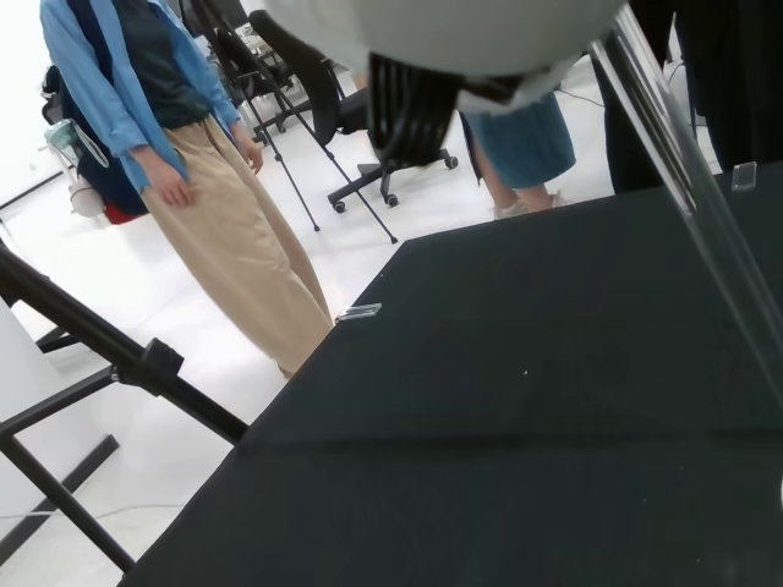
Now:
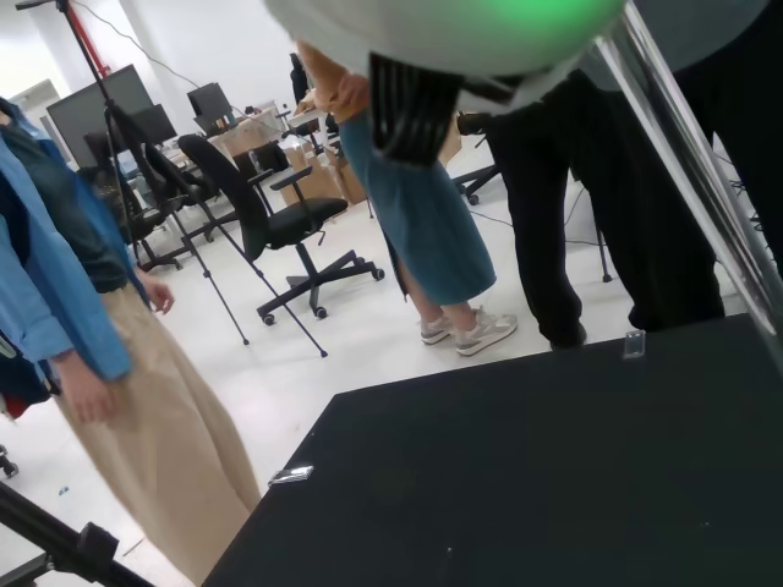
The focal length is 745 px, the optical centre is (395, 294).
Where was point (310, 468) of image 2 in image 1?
[378, 306]
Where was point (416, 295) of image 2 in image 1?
[490, 178]
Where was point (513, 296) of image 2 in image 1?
[595, 182]
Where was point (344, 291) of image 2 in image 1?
[416, 179]
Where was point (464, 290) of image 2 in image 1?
[541, 172]
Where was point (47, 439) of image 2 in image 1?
[128, 315]
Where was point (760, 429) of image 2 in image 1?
out of view
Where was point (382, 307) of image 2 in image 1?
[454, 195]
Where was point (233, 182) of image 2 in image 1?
[305, 65]
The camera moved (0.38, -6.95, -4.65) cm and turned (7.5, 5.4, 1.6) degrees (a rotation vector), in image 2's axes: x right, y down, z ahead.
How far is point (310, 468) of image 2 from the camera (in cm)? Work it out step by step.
Match in image 1: (378, 306)
Lens distortion: small
With the camera's turn undone = (378, 306) rotated by (-7.5, -5.4, -1.6) degrees = (308, 406)
Disparity in y = 406 - 468 = -62 px
Pixels from centre = 406 - 294 = 112 px
Depth = (focal length × move down - pixels from centre × move ahead) / disparity = (745 × (-6.95) - 112 × (-4.65)) / (-62) = (-5177.75 - (-520.8)) / (-62) = -4656.95 / (-62) = 75.1 cm
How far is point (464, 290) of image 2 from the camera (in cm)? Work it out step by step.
Match in image 1: (541, 172)
Lens distortion: small
With the camera's turn undone = (541, 172) rotated by (-7.5, -5.4, -1.6) degrees = (466, 269)
Disparity in y = 269 - 290 = -21 px
Pixels from centre = 269 - 294 = -25 px
Depth = (focal length × move down - pixels from centre × move ahead) / disparity = (745 × (-6.95) - (-25) × (-4.65)) / (-21) = (-5177.75 - 116.25) / (-21) = -5294 / (-21) = 252.1 cm
